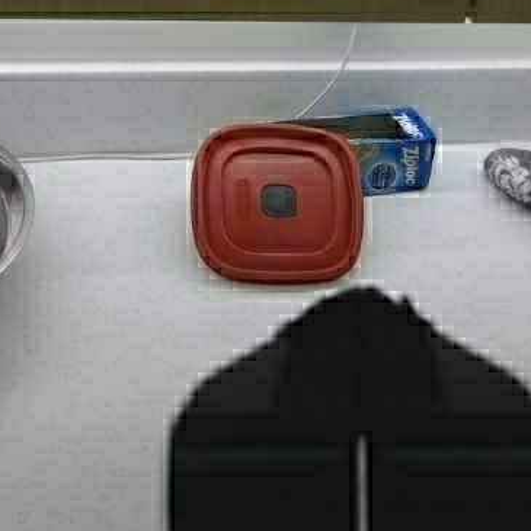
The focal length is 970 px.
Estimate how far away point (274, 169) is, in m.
0.79
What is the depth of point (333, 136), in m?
0.81
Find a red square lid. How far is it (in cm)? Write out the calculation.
Pixel: (277, 189)
Edges: (192, 203), (361, 203)
Apparent size = 361 − 192 = 169 px
Actual size ≈ 13.6 cm
Distance = focal length × actual size ÷ apparent size = 970 × 13.6 ÷ 169 = 78.1 cm
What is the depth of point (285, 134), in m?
0.80
